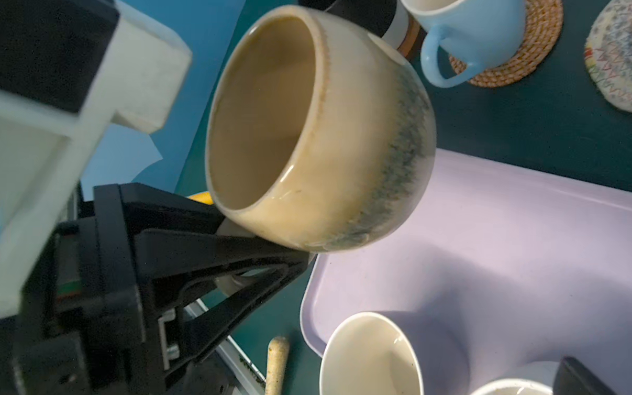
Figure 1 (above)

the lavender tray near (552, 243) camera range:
9.5 in
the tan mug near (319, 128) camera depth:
4.8 in
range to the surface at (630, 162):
8.5 in
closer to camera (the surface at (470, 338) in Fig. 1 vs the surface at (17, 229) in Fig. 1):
the surface at (17, 229) in Fig. 1
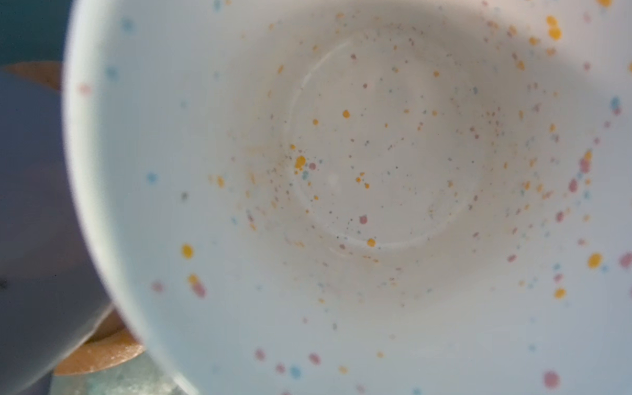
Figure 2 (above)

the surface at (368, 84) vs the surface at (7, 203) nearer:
the surface at (7, 203)
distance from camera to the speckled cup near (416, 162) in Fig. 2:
4.8 in
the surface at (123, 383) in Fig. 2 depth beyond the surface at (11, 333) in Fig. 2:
3.3 in
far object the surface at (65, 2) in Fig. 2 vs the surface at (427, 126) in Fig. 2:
the surface at (65, 2) in Fig. 2
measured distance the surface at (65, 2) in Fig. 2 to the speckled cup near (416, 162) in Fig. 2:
5.8 in
